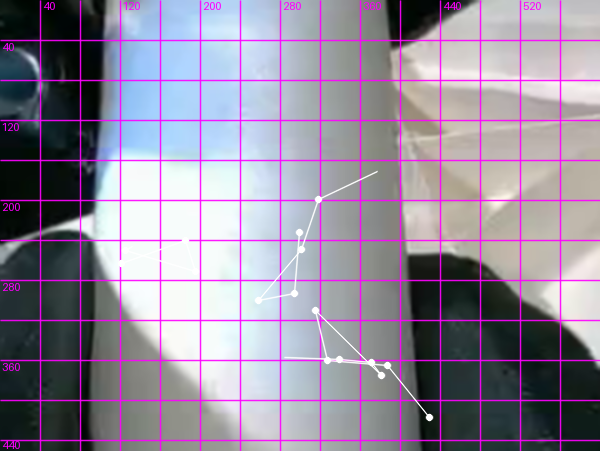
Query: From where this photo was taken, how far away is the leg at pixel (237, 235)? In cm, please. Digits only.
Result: 8.9
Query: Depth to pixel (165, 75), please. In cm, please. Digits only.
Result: 9.8
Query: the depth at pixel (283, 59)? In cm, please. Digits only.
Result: 9.7
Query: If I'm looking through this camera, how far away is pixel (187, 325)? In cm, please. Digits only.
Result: 8.6
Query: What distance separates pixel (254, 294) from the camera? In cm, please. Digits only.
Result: 8.7
